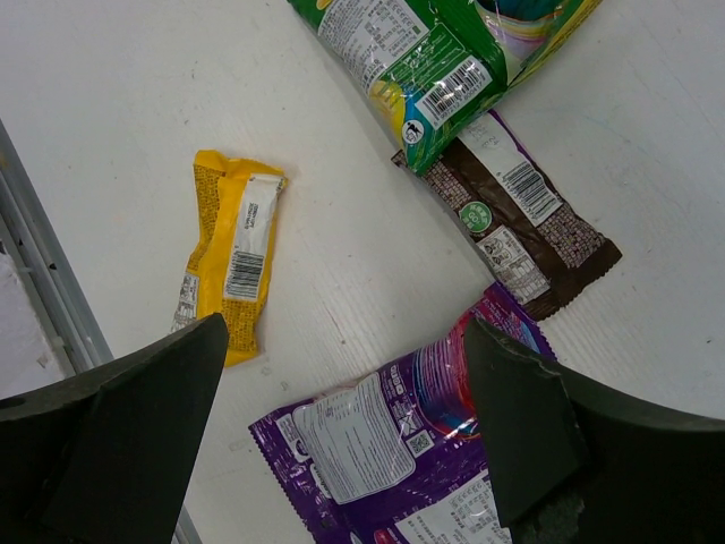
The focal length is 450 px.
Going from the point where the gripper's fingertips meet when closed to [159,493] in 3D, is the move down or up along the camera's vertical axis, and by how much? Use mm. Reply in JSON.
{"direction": "down", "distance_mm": 33}

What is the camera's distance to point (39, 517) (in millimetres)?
66

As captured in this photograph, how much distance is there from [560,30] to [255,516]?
0.327m

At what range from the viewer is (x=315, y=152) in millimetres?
278

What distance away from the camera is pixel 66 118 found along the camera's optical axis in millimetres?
329

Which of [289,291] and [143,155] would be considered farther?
[143,155]

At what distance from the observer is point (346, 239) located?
27.2 centimetres

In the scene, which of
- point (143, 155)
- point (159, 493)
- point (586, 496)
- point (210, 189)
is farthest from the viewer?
point (143, 155)

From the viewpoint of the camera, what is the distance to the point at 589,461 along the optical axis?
0.072 meters

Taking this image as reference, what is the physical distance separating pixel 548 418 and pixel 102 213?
13.05 inches

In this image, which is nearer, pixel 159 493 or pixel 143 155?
pixel 159 493

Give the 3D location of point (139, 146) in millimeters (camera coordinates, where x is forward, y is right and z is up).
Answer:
(312, -158, 93)

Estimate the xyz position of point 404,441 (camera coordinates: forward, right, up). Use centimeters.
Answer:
(22.3, 2.1, -8.2)

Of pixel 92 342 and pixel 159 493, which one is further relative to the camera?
pixel 92 342

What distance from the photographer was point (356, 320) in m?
0.270

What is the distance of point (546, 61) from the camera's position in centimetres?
24.5

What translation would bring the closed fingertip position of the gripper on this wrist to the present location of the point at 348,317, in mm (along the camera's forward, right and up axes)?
(122, -3, -7)

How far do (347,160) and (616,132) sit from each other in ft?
0.495

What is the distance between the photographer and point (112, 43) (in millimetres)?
319

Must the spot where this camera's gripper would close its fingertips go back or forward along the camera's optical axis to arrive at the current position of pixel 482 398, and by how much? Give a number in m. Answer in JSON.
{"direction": "back", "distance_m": 0.019}

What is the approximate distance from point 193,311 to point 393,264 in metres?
0.127

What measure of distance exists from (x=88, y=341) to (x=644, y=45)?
40.3cm

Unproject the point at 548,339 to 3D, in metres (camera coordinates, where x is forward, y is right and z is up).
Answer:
(0.242, 0.102, -0.033)

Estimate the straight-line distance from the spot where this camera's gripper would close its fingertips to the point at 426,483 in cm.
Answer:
11.9

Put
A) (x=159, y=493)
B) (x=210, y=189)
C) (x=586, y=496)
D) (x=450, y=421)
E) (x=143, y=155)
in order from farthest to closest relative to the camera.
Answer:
1. (x=143, y=155)
2. (x=210, y=189)
3. (x=450, y=421)
4. (x=159, y=493)
5. (x=586, y=496)

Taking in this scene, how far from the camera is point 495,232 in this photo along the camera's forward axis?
229 mm

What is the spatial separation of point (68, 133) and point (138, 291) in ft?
0.443
